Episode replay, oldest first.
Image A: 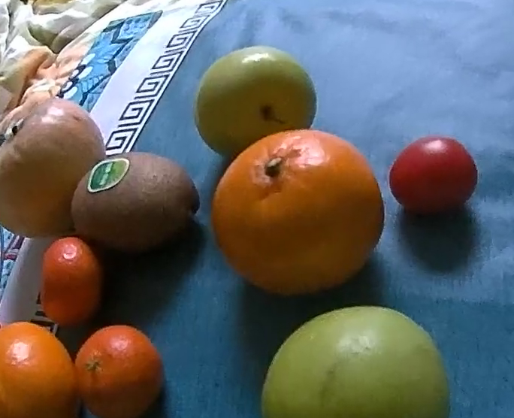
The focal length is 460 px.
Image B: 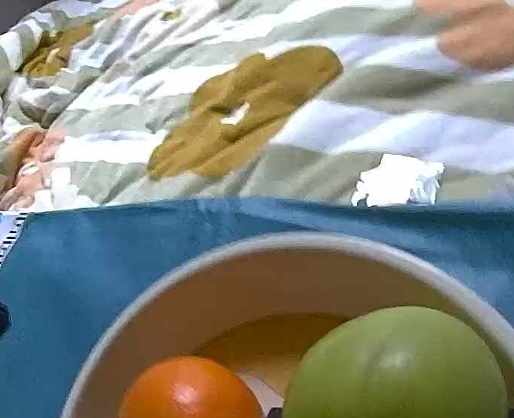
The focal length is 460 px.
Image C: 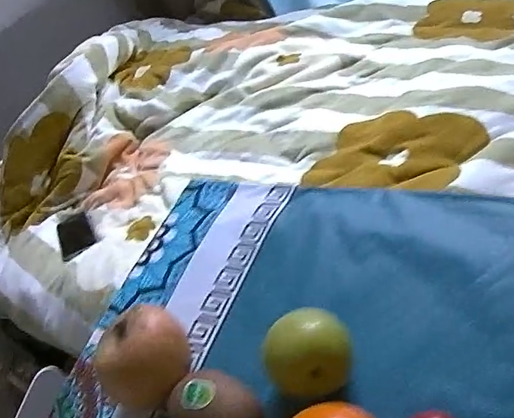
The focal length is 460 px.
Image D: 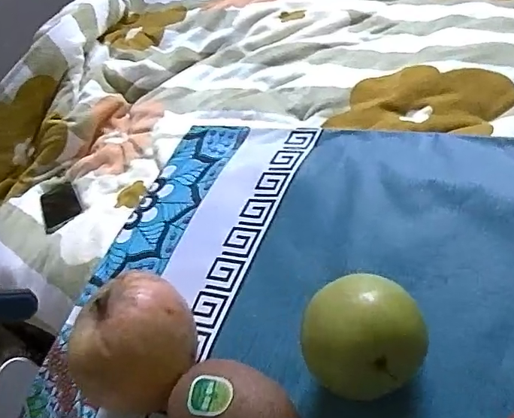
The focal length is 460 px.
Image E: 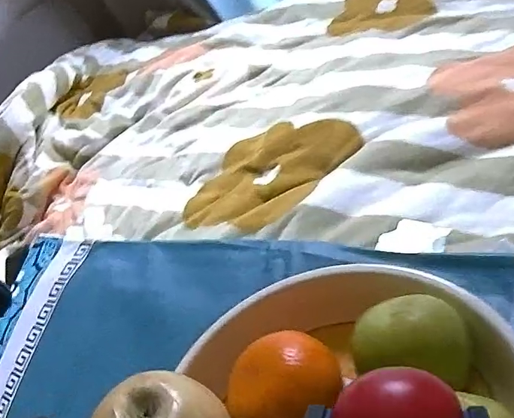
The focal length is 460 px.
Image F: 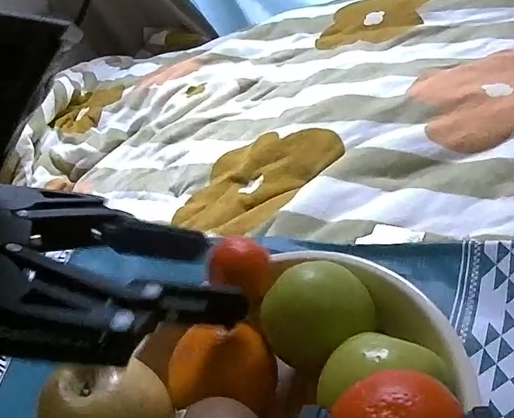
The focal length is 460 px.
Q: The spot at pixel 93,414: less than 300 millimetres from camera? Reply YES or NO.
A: YES
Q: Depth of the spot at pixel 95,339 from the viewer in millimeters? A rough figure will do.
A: It's roughly 142 millimetres from the lens.
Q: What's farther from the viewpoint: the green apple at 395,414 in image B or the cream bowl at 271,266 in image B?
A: The cream bowl is further away.
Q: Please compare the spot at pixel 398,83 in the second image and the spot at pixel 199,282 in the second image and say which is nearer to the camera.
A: The spot at pixel 199,282 in the second image is nearer.
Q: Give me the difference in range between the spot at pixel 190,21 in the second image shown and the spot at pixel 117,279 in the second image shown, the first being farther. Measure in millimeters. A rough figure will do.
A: Around 653 millimetres deeper.
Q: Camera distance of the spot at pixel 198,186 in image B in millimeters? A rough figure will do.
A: 568 millimetres.
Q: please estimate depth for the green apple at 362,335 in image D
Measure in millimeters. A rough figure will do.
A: The green apple at 362,335 in image D sits about 170 millimetres away.
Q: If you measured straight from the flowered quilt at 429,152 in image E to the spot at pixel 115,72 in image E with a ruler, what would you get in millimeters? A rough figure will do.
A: It comes to 1084 millimetres.
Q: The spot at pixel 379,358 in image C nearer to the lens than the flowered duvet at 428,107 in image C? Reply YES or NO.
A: YES
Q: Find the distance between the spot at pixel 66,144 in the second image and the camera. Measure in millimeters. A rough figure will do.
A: Depth: 932 millimetres.
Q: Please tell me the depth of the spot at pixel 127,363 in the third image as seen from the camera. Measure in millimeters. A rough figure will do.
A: It's about 276 millimetres away.
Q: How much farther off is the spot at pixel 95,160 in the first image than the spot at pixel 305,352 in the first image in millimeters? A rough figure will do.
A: Approximately 120 millimetres.
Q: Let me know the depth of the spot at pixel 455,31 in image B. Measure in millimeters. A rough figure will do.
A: Estimated at 517 millimetres.
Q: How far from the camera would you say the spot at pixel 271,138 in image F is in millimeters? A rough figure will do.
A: I'd say 795 millimetres.
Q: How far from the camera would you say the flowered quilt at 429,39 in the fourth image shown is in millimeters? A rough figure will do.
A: I'd say 758 millimetres.
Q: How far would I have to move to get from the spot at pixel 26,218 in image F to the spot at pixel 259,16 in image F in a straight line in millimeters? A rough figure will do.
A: Around 1576 millimetres.
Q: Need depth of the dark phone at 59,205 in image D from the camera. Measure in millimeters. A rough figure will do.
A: That's 830 millimetres.
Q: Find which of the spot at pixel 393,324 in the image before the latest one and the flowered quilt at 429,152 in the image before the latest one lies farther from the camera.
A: That would be the flowered quilt at 429,152 in the image before the latest one.
